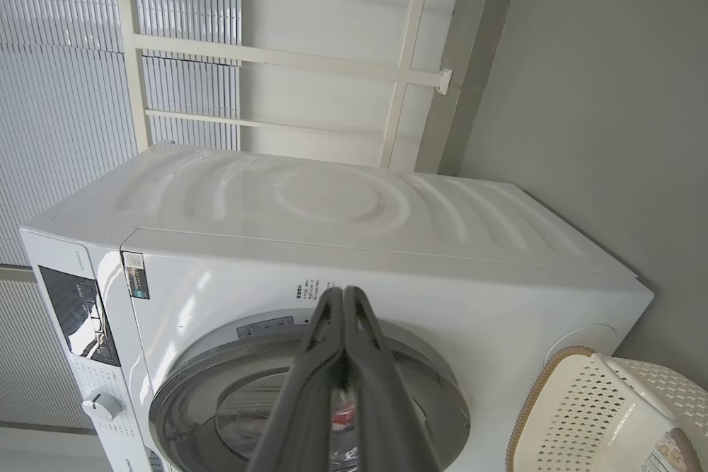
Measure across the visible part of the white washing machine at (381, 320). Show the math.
True size ≈ 77.8 cm
Edges: (52, 320), (636, 320)
Apparent size = 636 − 52 = 584 px
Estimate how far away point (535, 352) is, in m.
0.487
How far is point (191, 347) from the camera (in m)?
0.453
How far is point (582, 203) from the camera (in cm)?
60.7
